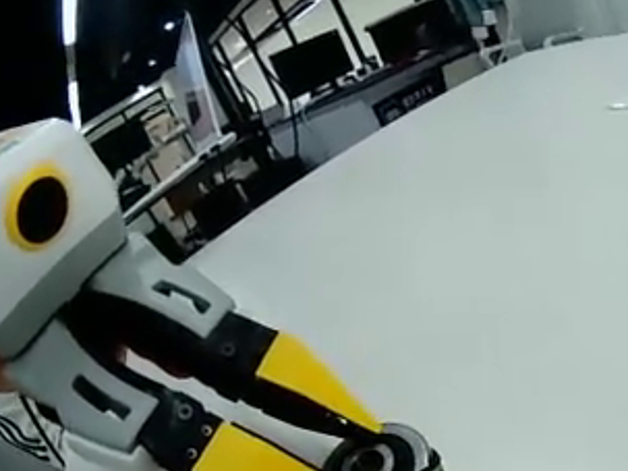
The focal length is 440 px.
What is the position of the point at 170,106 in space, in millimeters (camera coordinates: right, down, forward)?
(-1670, -1466, 4713)

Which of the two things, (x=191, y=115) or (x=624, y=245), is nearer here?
(x=624, y=245)

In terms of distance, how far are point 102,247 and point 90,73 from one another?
5.021 metres

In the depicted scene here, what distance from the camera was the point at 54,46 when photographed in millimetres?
3391

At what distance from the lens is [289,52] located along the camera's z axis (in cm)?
267.9

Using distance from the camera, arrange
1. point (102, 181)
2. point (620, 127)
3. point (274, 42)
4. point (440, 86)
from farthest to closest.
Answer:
point (274, 42) → point (440, 86) → point (620, 127) → point (102, 181)

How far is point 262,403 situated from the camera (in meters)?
0.150

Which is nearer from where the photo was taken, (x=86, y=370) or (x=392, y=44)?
(x=86, y=370)

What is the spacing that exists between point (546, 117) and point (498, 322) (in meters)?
0.341

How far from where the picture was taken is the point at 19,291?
4.95 inches

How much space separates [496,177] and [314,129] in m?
2.223

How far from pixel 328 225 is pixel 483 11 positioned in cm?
225.6

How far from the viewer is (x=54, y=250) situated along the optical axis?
0.139 metres

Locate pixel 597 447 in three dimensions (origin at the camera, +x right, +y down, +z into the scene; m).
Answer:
(0.088, 0.067, 0.106)

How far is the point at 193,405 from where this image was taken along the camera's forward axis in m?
0.132

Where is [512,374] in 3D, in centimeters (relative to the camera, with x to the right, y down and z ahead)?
(7.8, 5.5, 15.4)

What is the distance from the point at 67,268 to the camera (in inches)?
5.80

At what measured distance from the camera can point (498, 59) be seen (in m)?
2.210

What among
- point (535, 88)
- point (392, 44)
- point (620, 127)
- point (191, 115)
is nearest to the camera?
point (620, 127)

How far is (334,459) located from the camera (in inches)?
5.44

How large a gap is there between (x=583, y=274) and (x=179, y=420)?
0.611ft

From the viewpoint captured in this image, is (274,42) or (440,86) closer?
(440,86)

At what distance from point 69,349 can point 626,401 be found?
20.0 centimetres
